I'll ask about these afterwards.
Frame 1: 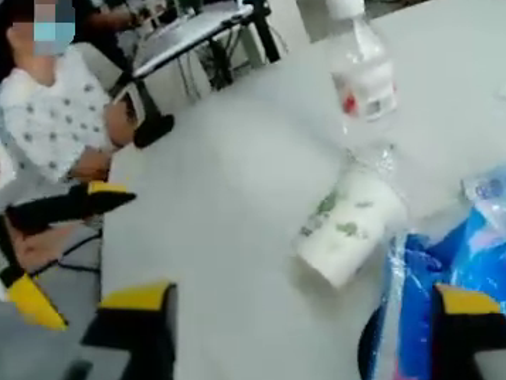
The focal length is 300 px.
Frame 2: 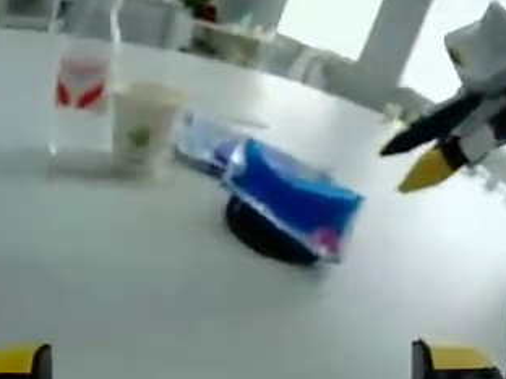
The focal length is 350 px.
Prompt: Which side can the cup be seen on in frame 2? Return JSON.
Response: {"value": "left"}

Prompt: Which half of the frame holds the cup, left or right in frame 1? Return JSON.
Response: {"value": "right"}

